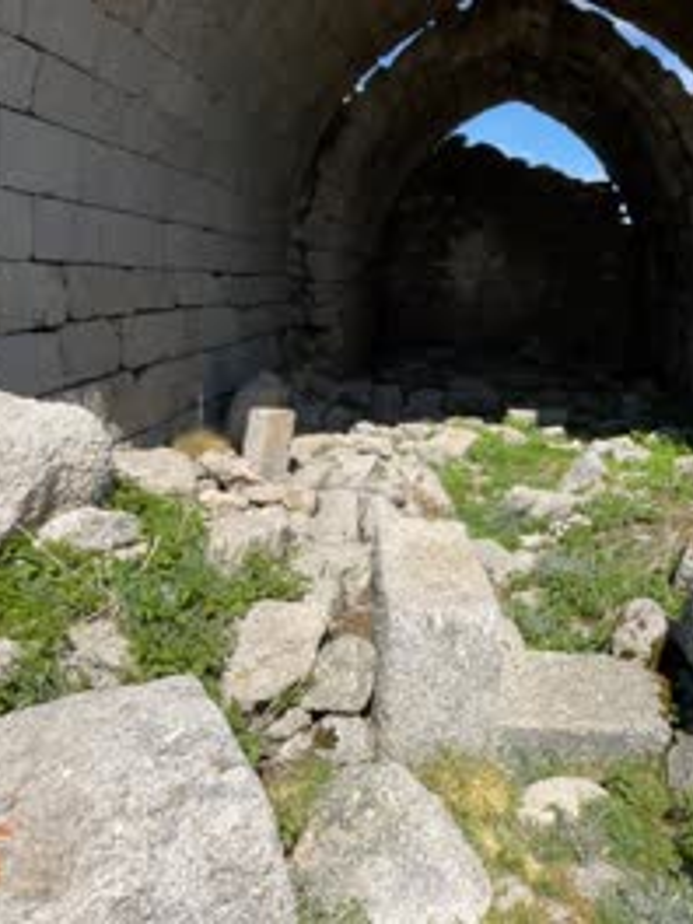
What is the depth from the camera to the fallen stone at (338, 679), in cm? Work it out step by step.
Edge pixels: (339, 634), (339, 714)
Physical span across the view ≈ 25.6 cm
Span in the image = 714 - 634 = 80 px
Focal length ≈ 930 px
Distance = focal length · physical span / span in the image = 930 · 25.6 / 80 = 297.6 cm
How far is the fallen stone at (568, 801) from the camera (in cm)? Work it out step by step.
Edge pixels: (517, 809), (608, 795)
Physical span across the view ≈ 28.1 cm
Span in the image = √((608 - 517)² + (809 - 795)²) = 92 px
Distance = focal length · physical span / span in the image = 930 · 28.1 / 92 = 284.1 cm
